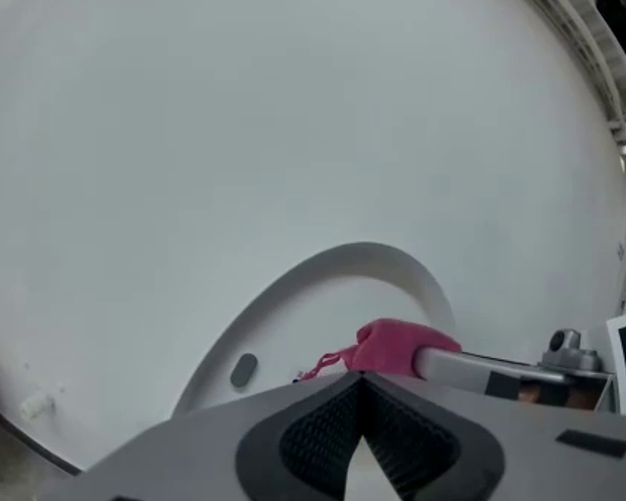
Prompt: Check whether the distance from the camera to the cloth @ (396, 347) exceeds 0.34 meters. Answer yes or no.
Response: no

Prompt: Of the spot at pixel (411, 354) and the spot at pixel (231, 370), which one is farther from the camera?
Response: spot at pixel (231, 370)

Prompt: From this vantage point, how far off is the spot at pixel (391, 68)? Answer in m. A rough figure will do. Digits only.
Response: 0.36

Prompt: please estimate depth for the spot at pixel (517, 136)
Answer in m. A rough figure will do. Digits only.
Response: 0.46

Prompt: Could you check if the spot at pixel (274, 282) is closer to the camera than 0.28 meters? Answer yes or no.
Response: yes

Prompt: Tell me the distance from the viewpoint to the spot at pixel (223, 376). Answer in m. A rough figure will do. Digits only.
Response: 0.22

